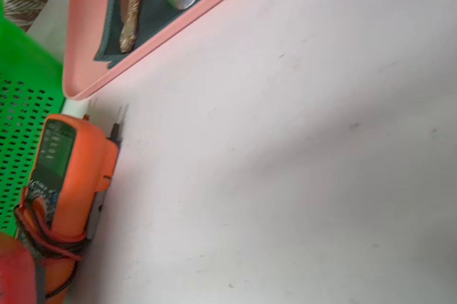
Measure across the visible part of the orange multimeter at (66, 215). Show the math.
Actual size ≈ 7.8 cm
Endpoints: (20, 200), (96, 225)
Apparent size = √((96 − 20)² + (225 − 200)²) = 80 px
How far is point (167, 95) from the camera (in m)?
0.257
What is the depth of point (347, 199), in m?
0.153
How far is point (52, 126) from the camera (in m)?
0.294
